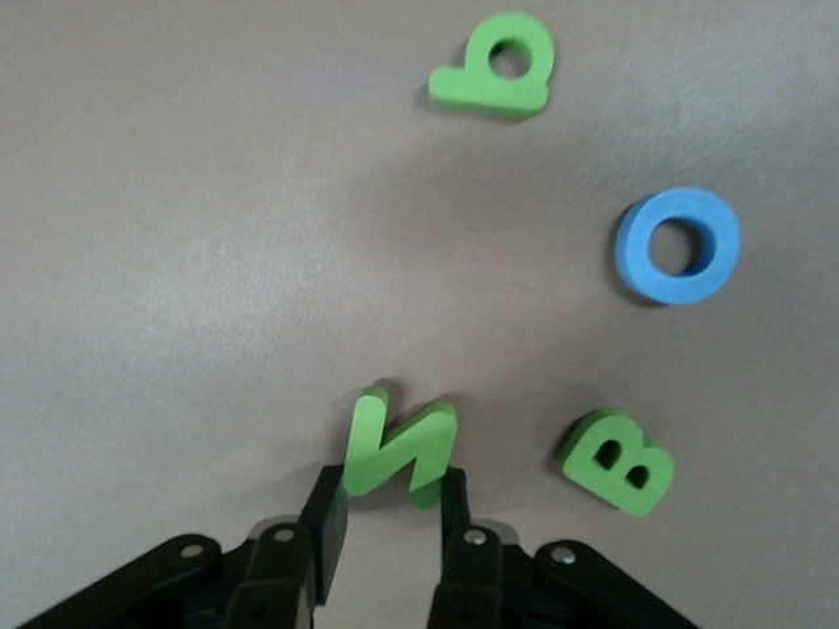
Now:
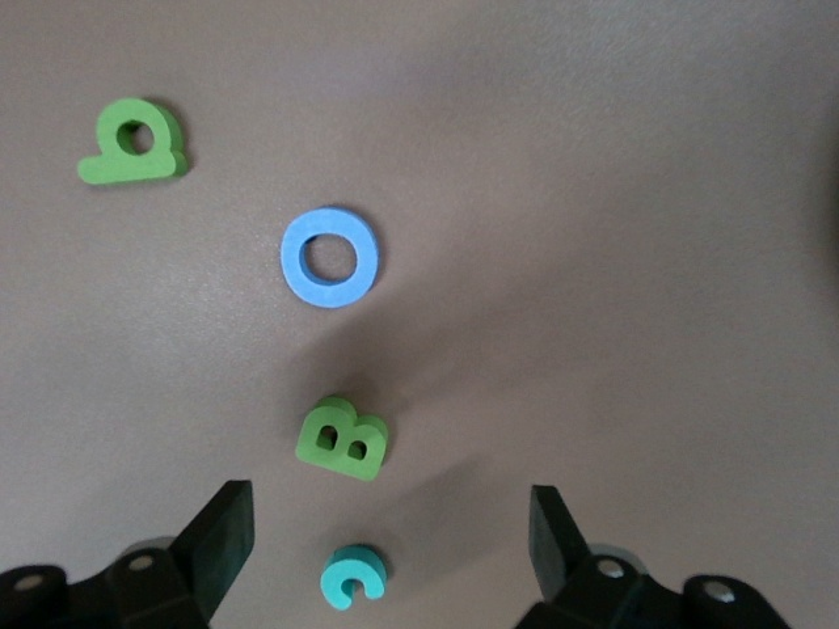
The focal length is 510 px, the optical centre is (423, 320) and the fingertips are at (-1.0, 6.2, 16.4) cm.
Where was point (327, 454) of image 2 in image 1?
[599, 473]
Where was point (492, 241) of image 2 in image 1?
out of view
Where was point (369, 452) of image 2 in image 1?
[650, 483]
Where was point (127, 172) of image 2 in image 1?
[487, 95]
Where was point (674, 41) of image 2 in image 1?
out of view
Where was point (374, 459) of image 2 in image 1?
[653, 492]
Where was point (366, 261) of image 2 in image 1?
[723, 259]
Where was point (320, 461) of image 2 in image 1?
[586, 481]
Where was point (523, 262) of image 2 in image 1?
out of view
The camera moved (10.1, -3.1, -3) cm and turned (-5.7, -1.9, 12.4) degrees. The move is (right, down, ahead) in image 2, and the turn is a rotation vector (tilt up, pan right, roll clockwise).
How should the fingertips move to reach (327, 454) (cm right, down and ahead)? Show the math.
Same point in image 1: (599, 473)
Lens distortion: small
Without the rotation = (599, 473) rotated by (5.7, 1.9, -12.4) degrees = (637, 379)
Disparity in x = 637 - 327 = 310 px
Pixels from centre = 637 - 423 = 214 px
Depth = (focal length × move right - pixels from centre × move ahead) / disparity = (510 × 10.1 - 214 × (-3)) / 310 = (5151 - (-642)) / 310 = 5793 / 310 = 18.7 cm
Right of the camera = (x - centre x) × depth / focal length = (327 - 423) × 18.7 / 510 = -3.5 cm
Down from the camera = (y - centre y) × depth / focal length = (454 - 320) × 18.7 / 510 = 4.9 cm
From the fingertips = (right, down, depth) - fingertips = (-3.5, 4.9, 18.7) - (-1.0, 6.2, 16.4) = (-2.5, -1.3, 2.3) cm
If I closed now, would that point be between the fingertips? no
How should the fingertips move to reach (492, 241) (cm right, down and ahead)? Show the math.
Same point in image 1: out of view, so can't triangulate
Depth by eye ≈ 17.1 cm
Right of the camera = (x - centre x) × depth / focal length = (492 - 423) × 17.1 / 510 = 2.3 cm
Down from the camera = (y - centre y) × depth / focal length = (241 - 320) × 17.1 / 510 = -2.6 cm
From the fingertips = (right, down, depth) - fingertips = (2.3, -2.6, 17.1) - (-1.0, 6.2, 16.4) = (3.3, -8.8, 0.7) cm
If I closed now, would that point be between the fingertips? no
